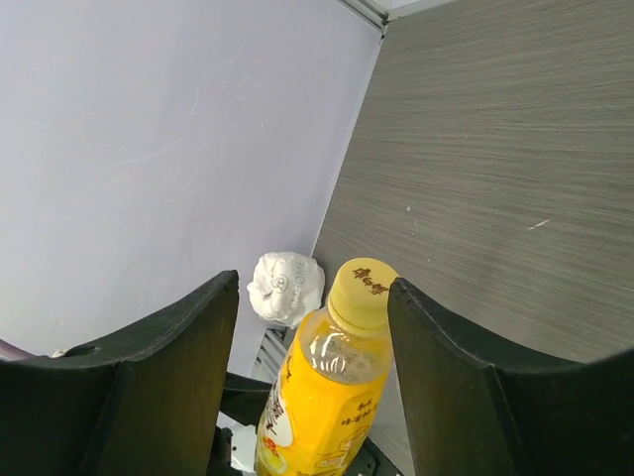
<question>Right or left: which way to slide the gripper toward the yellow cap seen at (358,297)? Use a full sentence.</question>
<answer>Relative to my fingers, the yellow cap seen at (358,297) is on my right.</answer>
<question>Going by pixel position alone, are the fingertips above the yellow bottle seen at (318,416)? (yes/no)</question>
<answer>Yes.</answer>
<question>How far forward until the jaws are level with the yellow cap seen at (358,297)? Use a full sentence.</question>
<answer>The forward offset of the yellow cap seen at (358,297) from the gripper's fingertips along the tool axis is 1.1 centimetres.</answer>
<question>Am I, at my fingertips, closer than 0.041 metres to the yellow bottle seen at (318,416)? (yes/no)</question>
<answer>no</answer>
